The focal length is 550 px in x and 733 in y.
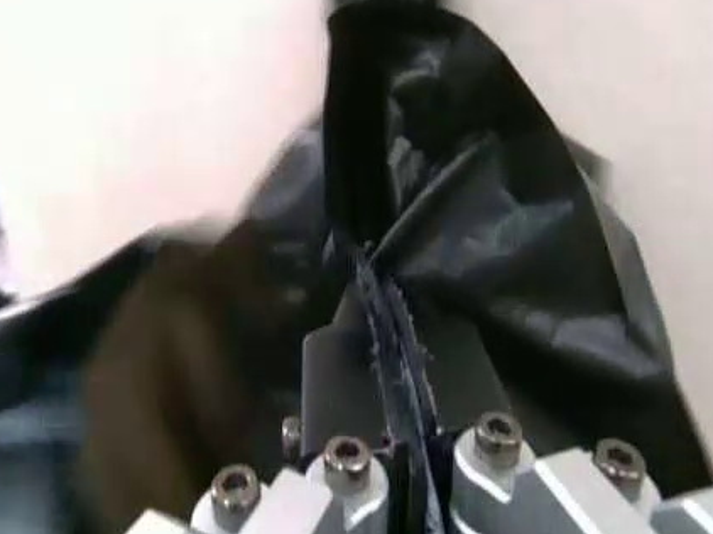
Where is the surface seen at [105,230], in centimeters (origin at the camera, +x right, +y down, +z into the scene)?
(-27.7, -3.0, 58.6)

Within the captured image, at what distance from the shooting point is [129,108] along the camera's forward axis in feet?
1.755

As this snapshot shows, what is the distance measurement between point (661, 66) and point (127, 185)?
0.472 metres

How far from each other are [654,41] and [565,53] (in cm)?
5.0

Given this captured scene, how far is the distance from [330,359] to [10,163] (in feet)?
2.193

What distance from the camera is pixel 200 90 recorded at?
1.625ft

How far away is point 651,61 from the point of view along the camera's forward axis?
0.351 metres

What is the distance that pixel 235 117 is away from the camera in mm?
486

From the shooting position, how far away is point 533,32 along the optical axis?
375 millimetres

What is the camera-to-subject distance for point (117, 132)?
1.798 feet

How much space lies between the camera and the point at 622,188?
0.371 metres

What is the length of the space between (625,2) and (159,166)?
0.405 meters

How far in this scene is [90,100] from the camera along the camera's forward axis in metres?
0.555

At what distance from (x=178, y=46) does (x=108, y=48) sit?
90 mm

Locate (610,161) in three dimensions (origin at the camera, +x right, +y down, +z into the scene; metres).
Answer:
(0.164, -0.051, 0.371)

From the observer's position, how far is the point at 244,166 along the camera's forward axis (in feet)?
1.613

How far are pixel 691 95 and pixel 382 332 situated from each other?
0.309 meters

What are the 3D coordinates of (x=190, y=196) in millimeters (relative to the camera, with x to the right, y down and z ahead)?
(-163, -51, 526)
